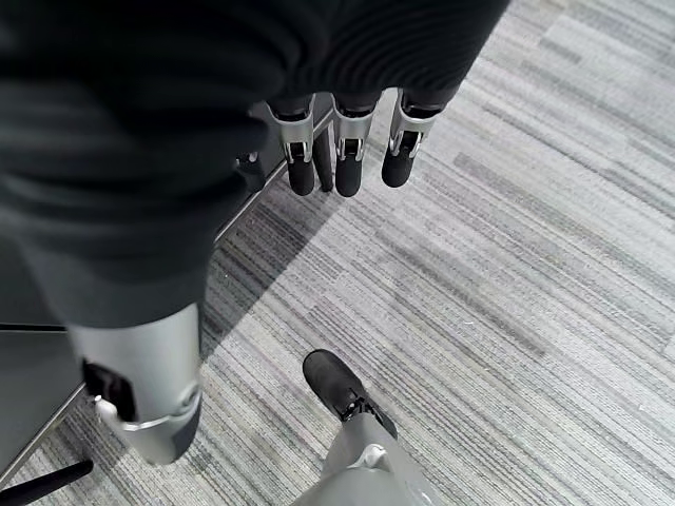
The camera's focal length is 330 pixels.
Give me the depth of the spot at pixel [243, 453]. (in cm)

54.0 centimetres

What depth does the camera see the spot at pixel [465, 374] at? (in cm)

52.8 centimetres

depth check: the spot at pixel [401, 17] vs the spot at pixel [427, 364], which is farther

the spot at pixel [427, 364]

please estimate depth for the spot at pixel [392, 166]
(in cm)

16.8 centimetres

